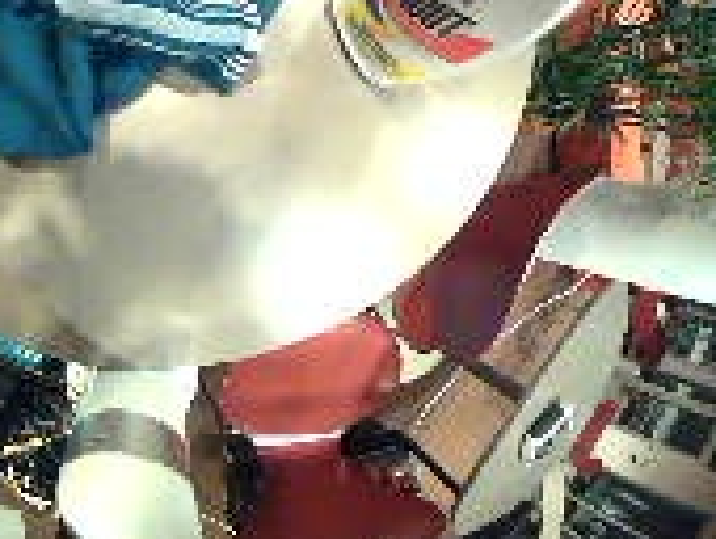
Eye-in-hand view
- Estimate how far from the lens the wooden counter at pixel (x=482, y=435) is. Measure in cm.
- 226.3 cm.
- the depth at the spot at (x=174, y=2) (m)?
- Around 0.122 m.
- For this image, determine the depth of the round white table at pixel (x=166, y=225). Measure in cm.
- The camera is 21.7 cm from the round white table at pixel (x=166, y=225).
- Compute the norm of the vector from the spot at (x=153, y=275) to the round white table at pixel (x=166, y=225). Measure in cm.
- My estimate is 4.2 cm.
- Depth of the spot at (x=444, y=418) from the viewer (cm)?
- That's 231.0 cm.
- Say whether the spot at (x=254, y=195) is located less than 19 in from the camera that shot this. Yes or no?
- Yes
